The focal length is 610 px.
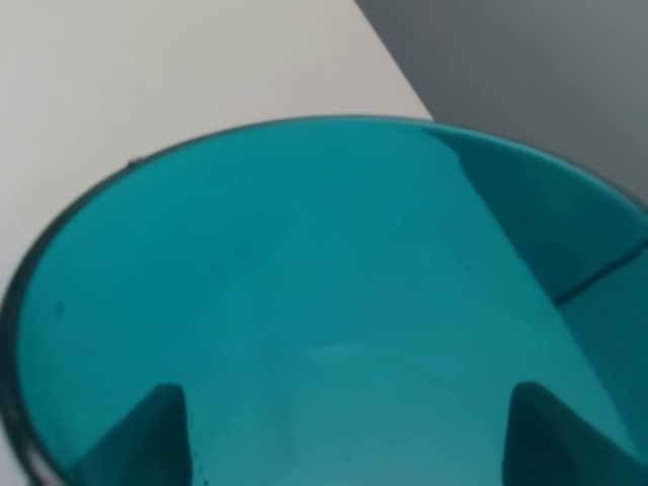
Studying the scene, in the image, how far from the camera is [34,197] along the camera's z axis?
254 mm

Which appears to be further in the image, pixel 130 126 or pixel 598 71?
pixel 598 71

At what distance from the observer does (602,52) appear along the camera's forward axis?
1.380ft

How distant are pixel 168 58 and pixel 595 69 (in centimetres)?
29.0

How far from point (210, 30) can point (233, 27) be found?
1.4 centimetres

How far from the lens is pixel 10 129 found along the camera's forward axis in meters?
0.263

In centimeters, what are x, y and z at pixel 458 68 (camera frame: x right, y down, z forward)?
(10.9, -14.5, 51.1)

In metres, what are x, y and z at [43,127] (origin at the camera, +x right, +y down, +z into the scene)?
(-0.122, -0.051, 0.269)

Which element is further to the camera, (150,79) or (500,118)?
(500,118)

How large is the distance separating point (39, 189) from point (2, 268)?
3.8 cm

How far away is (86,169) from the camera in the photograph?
0.882ft

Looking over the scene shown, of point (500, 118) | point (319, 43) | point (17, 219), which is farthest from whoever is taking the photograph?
point (500, 118)

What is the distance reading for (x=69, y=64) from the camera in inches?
11.30

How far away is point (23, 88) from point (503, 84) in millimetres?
348

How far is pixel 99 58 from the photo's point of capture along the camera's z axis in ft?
0.969

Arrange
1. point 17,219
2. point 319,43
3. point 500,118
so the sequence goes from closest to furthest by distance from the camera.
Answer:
point 17,219 < point 319,43 < point 500,118

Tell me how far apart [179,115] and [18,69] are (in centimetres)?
7.1

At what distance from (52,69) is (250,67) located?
99mm

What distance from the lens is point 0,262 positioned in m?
0.238

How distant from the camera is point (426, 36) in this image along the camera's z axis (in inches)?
20.55

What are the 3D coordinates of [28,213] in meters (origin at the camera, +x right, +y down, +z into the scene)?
(-0.120, -0.013, 0.251)

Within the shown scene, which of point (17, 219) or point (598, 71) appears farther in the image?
point (598, 71)

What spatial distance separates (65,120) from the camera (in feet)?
0.900
